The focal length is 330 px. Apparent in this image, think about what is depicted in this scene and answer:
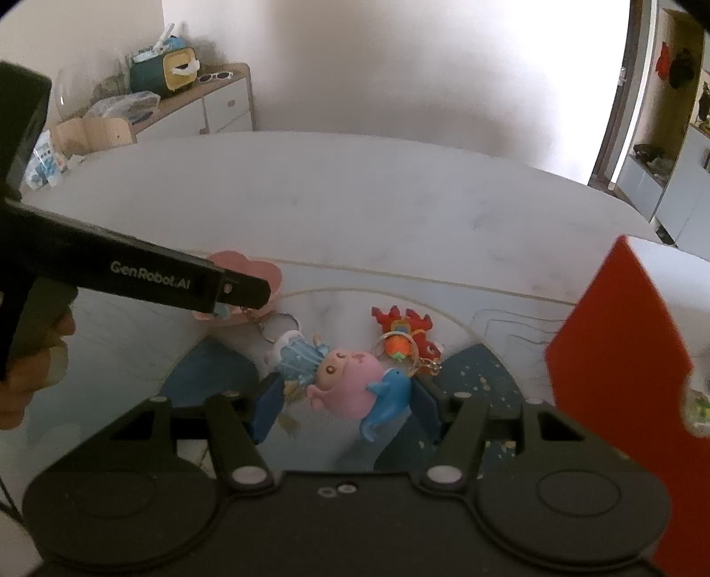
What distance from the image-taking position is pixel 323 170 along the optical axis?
1.240 feet

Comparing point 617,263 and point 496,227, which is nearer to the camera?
point 617,263

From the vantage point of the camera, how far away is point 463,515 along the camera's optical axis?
0.148 feet

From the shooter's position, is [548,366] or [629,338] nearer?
[629,338]

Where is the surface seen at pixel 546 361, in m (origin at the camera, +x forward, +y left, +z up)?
(0.203, -0.141, -0.040)

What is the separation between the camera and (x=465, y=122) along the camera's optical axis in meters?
0.932

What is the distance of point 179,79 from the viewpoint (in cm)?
69.3

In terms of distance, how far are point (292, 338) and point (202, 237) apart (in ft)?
0.668

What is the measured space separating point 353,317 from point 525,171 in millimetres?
365

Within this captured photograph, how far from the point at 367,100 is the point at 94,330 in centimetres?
104.1

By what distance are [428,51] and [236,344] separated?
103.5 cm

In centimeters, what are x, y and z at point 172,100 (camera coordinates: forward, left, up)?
(66.9, 46.8, 54.4)

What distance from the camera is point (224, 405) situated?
8.8 centimetres

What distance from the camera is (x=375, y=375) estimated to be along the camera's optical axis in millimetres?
130

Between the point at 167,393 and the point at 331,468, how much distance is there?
11.5cm

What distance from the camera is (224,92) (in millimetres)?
801

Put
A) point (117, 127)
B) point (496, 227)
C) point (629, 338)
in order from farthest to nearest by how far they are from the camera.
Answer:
point (117, 127), point (496, 227), point (629, 338)

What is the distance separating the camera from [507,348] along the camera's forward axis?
0.694ft

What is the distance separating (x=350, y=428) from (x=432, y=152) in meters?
0.391

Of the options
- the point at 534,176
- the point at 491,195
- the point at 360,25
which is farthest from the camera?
the point at 360,25

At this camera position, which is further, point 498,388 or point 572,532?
point 498,388

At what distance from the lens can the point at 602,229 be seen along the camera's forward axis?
1.045ft

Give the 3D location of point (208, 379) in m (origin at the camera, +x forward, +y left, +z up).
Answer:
(0.195, 0.089, -0.048)
